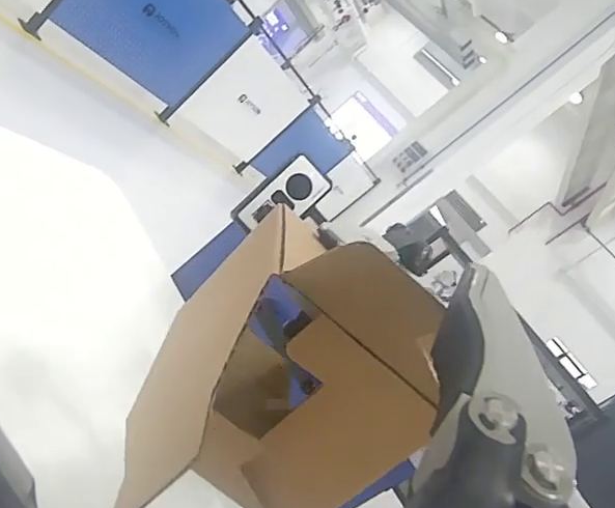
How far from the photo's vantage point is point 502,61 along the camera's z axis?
600.6 cm

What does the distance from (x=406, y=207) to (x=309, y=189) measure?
615.5 centimetres

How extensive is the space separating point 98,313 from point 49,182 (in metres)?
0.213

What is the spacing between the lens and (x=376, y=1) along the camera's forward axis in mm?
6478

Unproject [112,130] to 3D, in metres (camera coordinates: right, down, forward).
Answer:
(-1.286, -0.830, 3.134)

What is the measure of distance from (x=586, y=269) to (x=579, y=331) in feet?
2.860

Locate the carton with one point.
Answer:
(292,384)

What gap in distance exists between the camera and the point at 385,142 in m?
6.777

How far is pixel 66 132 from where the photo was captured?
2.537 meters

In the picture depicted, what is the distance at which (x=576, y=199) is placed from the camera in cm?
772.1

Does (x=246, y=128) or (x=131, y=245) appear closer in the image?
(x=131, y=245)

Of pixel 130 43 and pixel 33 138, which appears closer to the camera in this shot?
pixel 33 138

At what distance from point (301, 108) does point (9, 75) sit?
120.39 inches

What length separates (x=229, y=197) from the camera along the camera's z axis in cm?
442.4

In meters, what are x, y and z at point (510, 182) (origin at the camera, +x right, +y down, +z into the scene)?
(2.915, -1.033, 7.780)

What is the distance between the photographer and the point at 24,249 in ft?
1.585

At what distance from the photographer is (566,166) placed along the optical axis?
24.466 feet

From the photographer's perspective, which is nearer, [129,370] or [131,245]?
[129,370]
